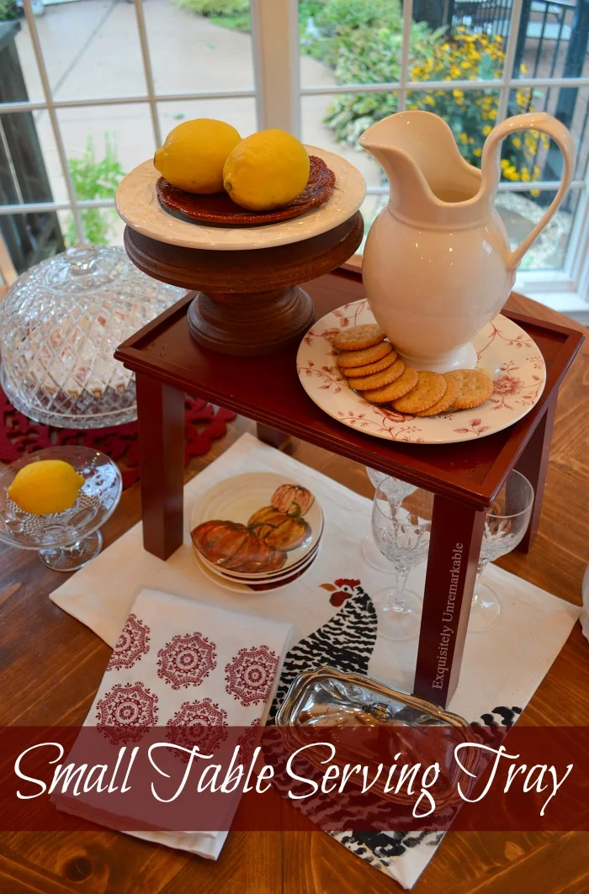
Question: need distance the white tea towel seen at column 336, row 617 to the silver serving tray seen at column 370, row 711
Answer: 0.18 m

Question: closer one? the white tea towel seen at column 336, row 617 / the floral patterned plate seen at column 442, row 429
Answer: the floral patterned plate

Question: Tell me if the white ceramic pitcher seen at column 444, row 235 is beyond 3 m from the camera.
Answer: no

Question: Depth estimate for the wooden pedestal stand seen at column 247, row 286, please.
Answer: 1.25 m

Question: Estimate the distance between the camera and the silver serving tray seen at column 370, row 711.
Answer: 1.27 m

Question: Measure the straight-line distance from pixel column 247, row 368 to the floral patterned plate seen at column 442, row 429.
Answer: 0.25 m

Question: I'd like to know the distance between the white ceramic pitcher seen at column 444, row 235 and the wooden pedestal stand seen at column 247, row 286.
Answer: 0.21 m

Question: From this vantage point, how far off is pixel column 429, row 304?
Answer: 1.21 m

